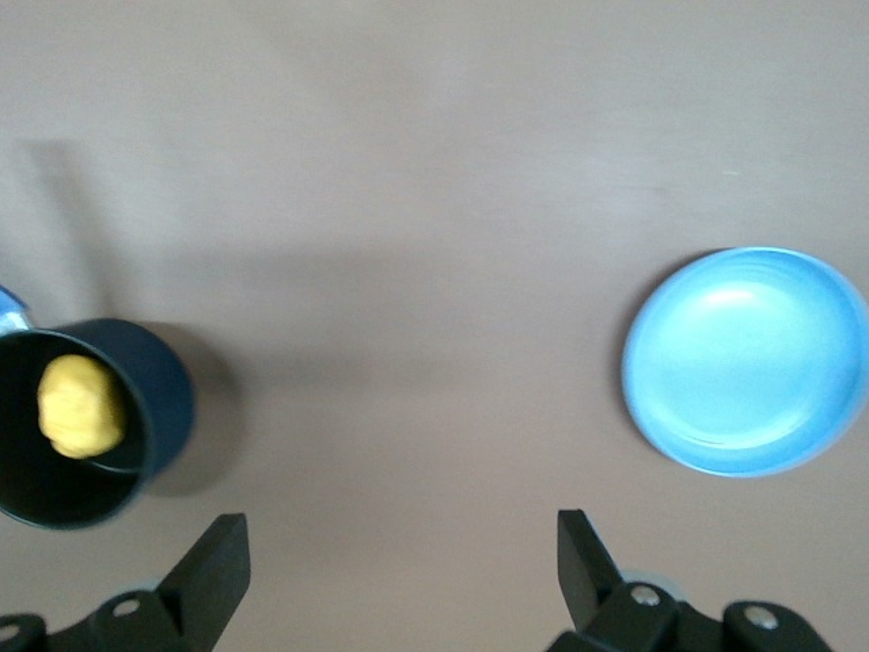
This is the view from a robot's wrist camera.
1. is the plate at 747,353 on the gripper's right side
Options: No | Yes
Yes
